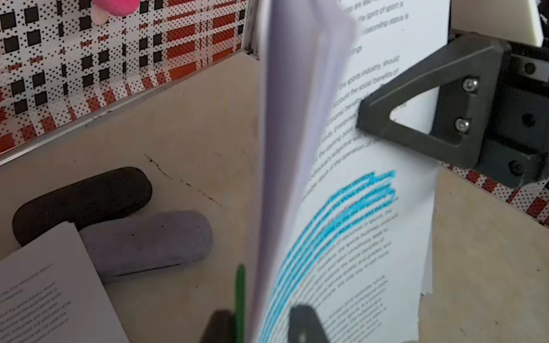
depth from camera for the point at <388, 319>
[A] 30 cm [B] 60 cm

[A] 30 cm

How far off is the point at <355, 83> from whoever took this picture?
[A] 18 cm [B] 10 cm

[A] 18 cm

How far away from the viewer does the point at <521, 35> sit?
[A] 22 cm [B] 13 cm

[A] 22 cm

Ranking the point at <162, 98> and the point at <205, 294> by distance from the camera, which comes out farther?
[A] the point at <162, 98> [B] the point at <205, 294>

[A] the point at <162, 98>

Distance of the point at <150, 9> from the lens?
[A] 68 cm [B] 42 cm

[A] 68 cm

how far away is the point at <223, 337> from the camera in this shot
[A] 9 cm [B] 96 cm [C] 20 cm [D] 44 cm

[A] 9 cm

